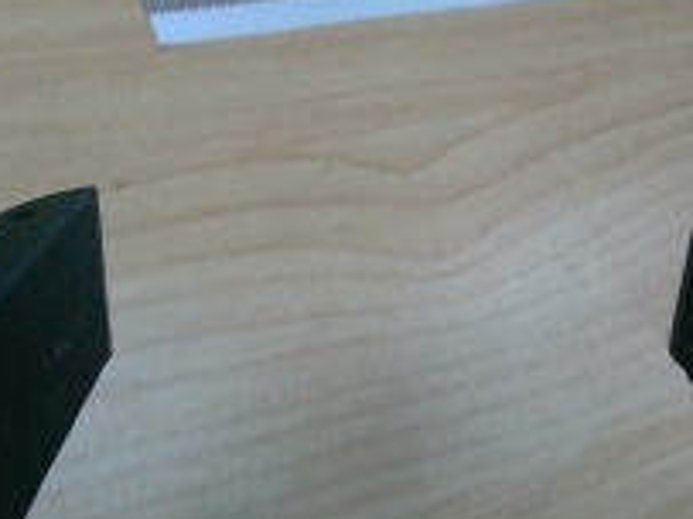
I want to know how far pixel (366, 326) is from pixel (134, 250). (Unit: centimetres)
5.1 cm.

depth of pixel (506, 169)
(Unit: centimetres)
18.3 cm.

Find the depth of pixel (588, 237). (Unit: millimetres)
174 mm.

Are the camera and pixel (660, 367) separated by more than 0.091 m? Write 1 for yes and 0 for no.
1

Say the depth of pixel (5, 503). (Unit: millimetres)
74 mm.

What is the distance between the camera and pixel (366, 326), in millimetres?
153 mm.

